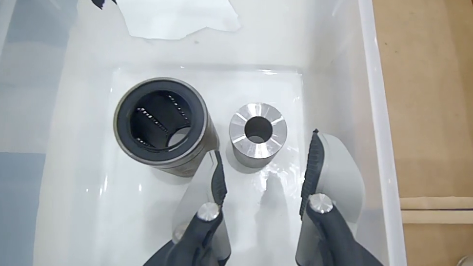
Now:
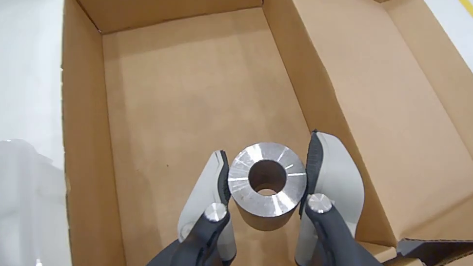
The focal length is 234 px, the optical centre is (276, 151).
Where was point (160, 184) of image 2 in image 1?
hidden
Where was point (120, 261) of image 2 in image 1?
hidden
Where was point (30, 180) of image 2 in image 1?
[372, 7]
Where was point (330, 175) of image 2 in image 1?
moved
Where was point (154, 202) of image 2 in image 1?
hidden
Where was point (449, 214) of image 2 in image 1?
out of view
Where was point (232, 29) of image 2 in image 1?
out of view
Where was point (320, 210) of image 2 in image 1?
on the gripper
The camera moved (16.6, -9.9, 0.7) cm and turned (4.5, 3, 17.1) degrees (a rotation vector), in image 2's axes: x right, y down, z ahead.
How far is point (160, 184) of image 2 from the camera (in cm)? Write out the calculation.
Same point in image 1: hidden, so can't triangulate
Estimated depth ≈ 22.6 cm
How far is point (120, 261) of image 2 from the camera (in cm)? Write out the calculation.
Same point in image 1: hidden, so can't triangulate
Estimated depth ≈ 19.2 cm
